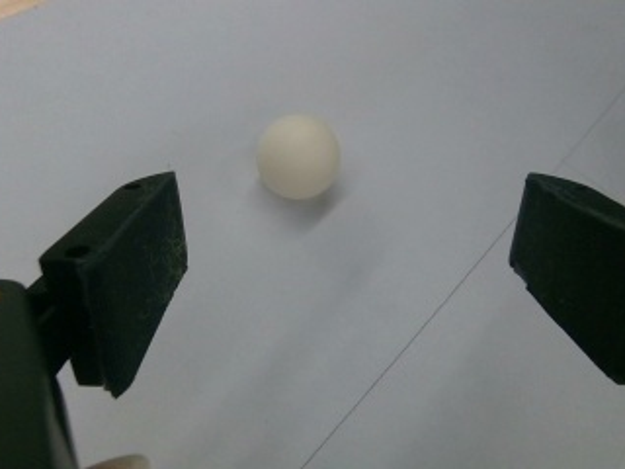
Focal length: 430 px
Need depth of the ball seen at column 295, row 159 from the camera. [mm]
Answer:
186 millimetres.
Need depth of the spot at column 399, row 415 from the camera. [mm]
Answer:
170 millimetres.
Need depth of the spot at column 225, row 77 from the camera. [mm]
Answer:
250 millimetres.
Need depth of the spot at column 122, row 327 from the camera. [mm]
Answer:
76 millimetres.
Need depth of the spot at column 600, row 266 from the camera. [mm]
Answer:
77 millimetres.
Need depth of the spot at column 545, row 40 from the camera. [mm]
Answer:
295 millimetres.
